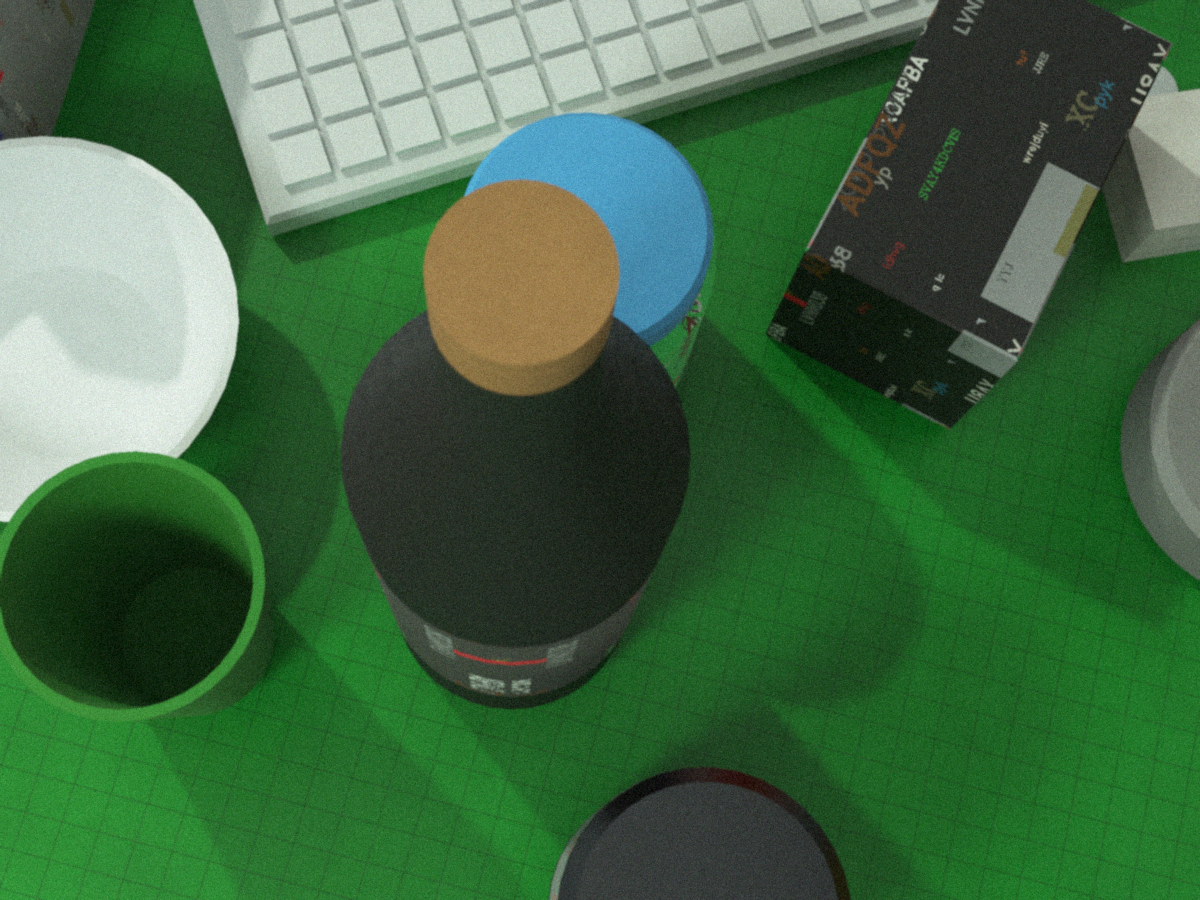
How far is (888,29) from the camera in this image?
596mm

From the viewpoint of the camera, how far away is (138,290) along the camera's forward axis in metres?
0.568

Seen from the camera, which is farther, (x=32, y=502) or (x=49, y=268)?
(x=49, y=268)

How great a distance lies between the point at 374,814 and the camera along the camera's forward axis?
53.7 cm

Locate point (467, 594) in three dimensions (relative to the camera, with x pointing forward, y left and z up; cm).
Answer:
(35.9, 2.8, -3.0)

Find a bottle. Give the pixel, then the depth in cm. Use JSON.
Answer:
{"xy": [515, 452], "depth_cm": 31.2}

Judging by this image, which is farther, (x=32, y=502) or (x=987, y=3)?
(x=987, y=3)

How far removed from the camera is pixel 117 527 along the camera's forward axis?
49.7 cm

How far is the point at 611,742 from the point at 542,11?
24.6 cm

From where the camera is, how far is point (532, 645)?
40.0 cm

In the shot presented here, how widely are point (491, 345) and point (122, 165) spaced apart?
318mm

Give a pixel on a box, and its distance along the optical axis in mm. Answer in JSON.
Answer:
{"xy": [968, 198], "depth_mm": 511}

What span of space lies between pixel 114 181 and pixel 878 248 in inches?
9.48

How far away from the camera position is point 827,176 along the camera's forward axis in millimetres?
596

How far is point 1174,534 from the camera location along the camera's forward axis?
1.812 ft

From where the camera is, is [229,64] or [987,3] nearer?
[987,3]

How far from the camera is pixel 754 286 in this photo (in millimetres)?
585

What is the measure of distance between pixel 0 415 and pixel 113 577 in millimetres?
77

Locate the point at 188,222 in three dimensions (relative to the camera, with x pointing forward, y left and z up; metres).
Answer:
(0.542, 0.129, 0.071)
